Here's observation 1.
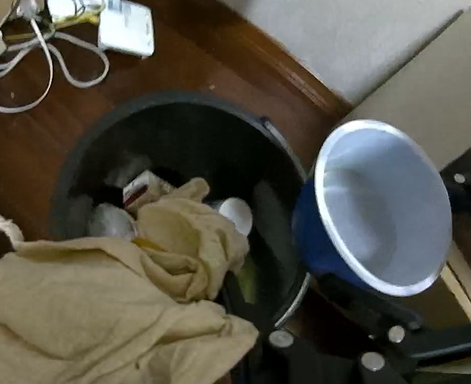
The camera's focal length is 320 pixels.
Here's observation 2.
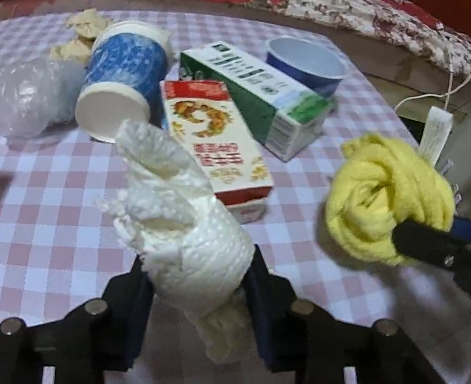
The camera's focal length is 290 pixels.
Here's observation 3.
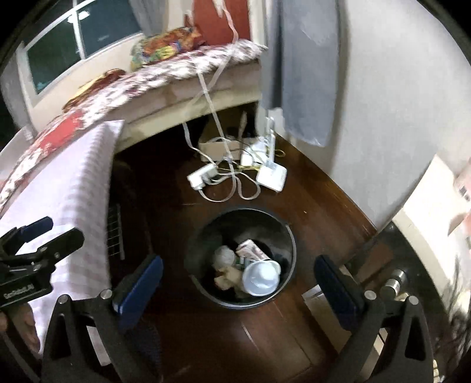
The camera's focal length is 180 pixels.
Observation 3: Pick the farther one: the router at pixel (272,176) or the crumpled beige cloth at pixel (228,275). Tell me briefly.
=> The router is further.
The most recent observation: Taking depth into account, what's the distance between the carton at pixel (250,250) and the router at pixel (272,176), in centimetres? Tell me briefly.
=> Best guess: 37.2 centimetres.
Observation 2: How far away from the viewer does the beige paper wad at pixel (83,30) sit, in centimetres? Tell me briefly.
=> Maybe 23.0 centimetres.
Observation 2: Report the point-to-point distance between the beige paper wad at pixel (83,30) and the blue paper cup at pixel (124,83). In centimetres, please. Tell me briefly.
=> 13.9 centimetres
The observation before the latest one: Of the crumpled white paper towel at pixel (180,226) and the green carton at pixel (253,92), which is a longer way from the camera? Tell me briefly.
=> The green carton is deeper.
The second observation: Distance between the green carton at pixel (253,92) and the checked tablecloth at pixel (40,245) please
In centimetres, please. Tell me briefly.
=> Close to 18.0 centimetres.
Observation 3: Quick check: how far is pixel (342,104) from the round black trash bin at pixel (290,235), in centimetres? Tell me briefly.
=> I get 46.4 centimetres.
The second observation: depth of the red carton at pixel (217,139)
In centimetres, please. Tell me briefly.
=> Its depth is about 17.5 centimetres.
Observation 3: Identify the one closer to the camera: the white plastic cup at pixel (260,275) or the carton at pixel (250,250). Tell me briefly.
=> The white plastic cup, it seems.
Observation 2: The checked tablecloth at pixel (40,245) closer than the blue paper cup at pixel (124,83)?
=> Yes
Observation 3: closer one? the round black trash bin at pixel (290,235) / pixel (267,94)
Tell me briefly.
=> That's the round black trash bin at pixel (290,235).
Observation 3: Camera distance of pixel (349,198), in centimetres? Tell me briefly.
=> I'd say 62.6 centimetres.
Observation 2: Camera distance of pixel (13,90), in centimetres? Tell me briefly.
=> 15.3 centimetres.
